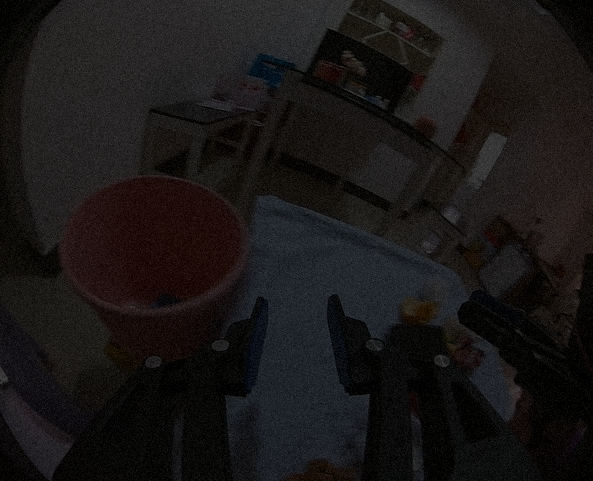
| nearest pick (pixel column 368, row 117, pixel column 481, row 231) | pixel column 368, row 117 |
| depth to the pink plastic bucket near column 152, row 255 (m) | 0.326 |
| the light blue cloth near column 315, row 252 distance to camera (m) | 0.341 |
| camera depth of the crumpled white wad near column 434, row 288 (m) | 0.340 |
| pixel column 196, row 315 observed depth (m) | 0.175 |
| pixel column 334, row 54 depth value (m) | 1.159 |
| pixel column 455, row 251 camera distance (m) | 2.371 |
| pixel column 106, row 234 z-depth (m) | 0.234 |
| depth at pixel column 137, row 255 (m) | 0.311 |
